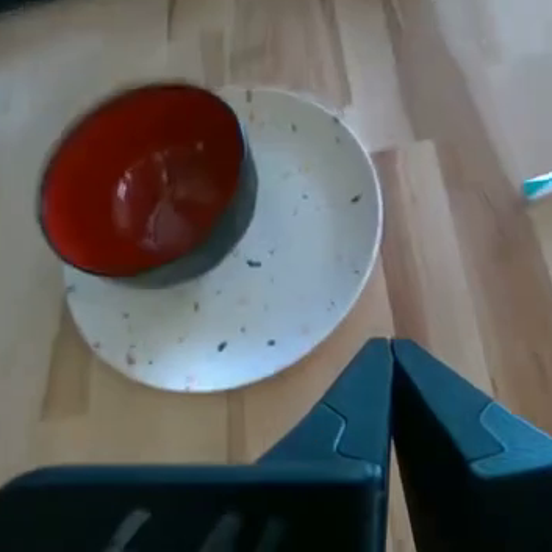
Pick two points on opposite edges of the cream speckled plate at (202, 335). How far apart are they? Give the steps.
Physical span ≈ 19.9 cm
Edges: (131, 377), (347, 130)
Span in pixels = √((347 - 131)² + (377 - 130)²) = 328 px
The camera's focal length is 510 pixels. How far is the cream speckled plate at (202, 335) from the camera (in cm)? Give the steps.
Distance from the camera = focal length · physical span / span in pixels = 510 · 19.9 / 328 = 30.9 cm
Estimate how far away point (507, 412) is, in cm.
7.2
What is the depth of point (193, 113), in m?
0.277
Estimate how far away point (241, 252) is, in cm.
31.0
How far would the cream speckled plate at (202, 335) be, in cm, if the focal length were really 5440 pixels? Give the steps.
Distance from the camera = focal length · physical span / span in pixels = 5440 · 19.9 / 328 = 330.0 cm
